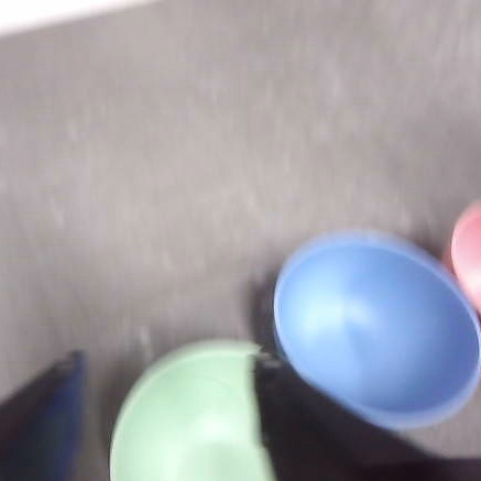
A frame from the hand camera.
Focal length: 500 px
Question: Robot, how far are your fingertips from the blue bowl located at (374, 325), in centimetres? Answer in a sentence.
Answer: The gap between the jaw tips and the blue bowl located at (374, 325) is about 35.6 cm.

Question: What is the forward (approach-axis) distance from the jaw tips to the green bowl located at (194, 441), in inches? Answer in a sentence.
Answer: Looking down the gripper's axis, the fingertips are behind the green bowl located at (194, 441) by 7.7 in.

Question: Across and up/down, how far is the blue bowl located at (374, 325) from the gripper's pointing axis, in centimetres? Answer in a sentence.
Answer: In the tool frame, pointing the fingers straight at the blue bowl located at (374, 325) calls for a shift of 18.0 cm to the right and 13.1 cm down.

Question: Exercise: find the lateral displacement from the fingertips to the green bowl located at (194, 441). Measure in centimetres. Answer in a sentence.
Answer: The lateral shift required before the jaws line up with the green bowl located at (194, 441) is 2.0 cm to the right.

